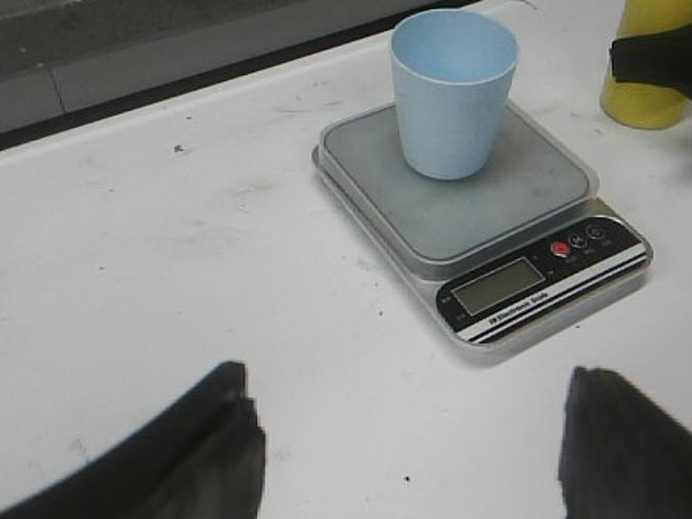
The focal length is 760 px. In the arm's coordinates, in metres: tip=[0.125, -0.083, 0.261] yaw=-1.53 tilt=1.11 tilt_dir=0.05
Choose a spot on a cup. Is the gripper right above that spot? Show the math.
Cup: at (453, 56)
Where the gripper would land: below the image
Gap right in the image ≈ 0.021 m
Gap up in the image ≈ 0.347 m
Image right, in the arm's axes = (cos(yaw), sin(yaw)) = (cos(-1.53), sin(-1.53)) = (0.041, -0.999)
Image up, in the arm's axes = (-sin(yaw), cos(yaw)) = (0.999, 0.041)
Move = gap right * image right + gap up * image up = 0.021 * (0.041, -0.999) + 0.347 * (0.999, 0.041) = (0.348, -0.007) m
Target = tip + move = (0.125, -0.083) + (0.348, -0.007) = (0.473, -0.090) m
Length of the move = sqrt(0.348^2 + (-0.007)^2) = 0.348 m
Lined up (within 0.02 m)? 0.348 >= 0.02, so no
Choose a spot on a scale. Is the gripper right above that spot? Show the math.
Scale: at (510, 251)
Where the gripper would land: below the image
Gap right in the image ≈ 0.060 m
Gap up in the image ≈ 0.257 m
Image right, in the arm's axes = (cos(yaw), sin(yaw)) = (cos(-1.53), sin(-1.53)) = (0.041, -0.999)
Image up, in the arm's axes = (-sin(yaw), cos(yaw)) = (0.999, 0.041)
Move = gap right * image right + gap up * image up = 0.060 * (0.041, -0.999) + 0.257 * (0.999, 0.041) = (0.259, -0.049) m
Target = tip + move = (0.125, -0.083) + (0.259, -0.049) = (0.384, -0.132) m
Length of the move = sqrt(0.259^2 + (-0.049)^2) = 0.264 m
Lined up (within 0.02 m)? 0.264 >= 0.02, so no
